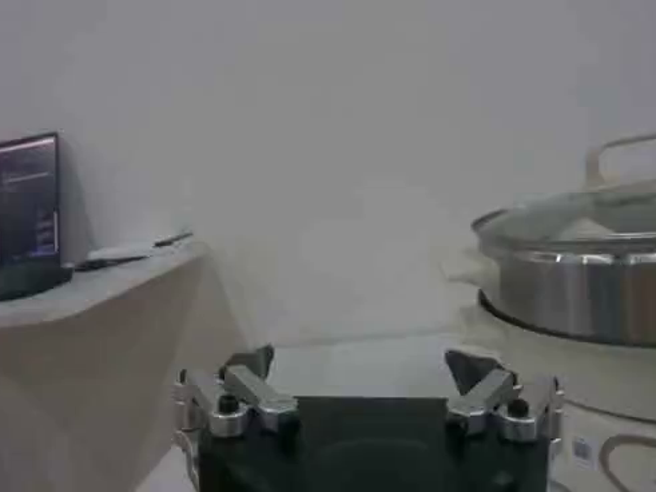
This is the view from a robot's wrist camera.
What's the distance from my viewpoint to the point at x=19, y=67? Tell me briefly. Looks like 39.2 centimeters.
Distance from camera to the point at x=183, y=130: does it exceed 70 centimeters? No.
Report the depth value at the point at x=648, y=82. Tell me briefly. That's 33.3 centimeters.
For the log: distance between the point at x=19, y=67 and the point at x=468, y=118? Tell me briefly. Just about 38.7 centimeters.
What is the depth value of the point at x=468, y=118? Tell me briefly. Close to 35.5 centimeters.
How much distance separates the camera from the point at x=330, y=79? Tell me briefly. Around 35.8 centimeters.
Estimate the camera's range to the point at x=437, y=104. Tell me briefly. About 35.6 centimeters from the camera.
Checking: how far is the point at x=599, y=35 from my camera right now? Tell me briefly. The depth is 33.2 centimeters.
